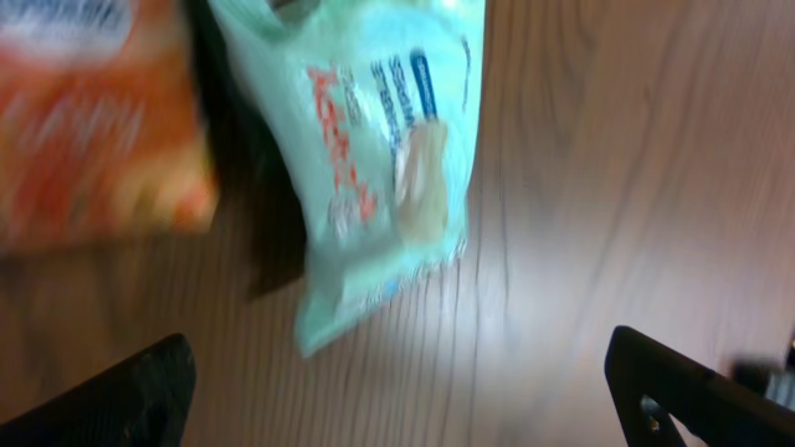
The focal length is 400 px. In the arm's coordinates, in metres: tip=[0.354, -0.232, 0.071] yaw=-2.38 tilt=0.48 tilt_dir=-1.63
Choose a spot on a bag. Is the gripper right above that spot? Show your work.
Bag: pixel (106, 171)
Spot straight below the gripper: (325, 283)
Gap right in the picture ≈ -0.069 m
Gap up in the picture ≈ 0.046 m
Picture right, in the arm's axes = (cos(yaw), sin(yaw)) = (cos(-2.38), sin(-2.38)) = (-0.724, -0.690)
Picture up, in the arm's axes = (-sin(yaw), cos(yaw)) = (0.690, -0.724)
Move = gap right × picture right + gap up × picture up = -0.069 × (-0.724, -0.690) + 0.046 × (0.690, -0.724) = (0.082, 0.014) m
New position = tip + move = (0.354, -0.232) + (0.082, 0.014) = (0.436, -0.218) m
Distance to move = √(0.082² + 0.014²) = 0.083 m
Lined up (within 0.02 m)? 0.083 ≥ 0.02, so no
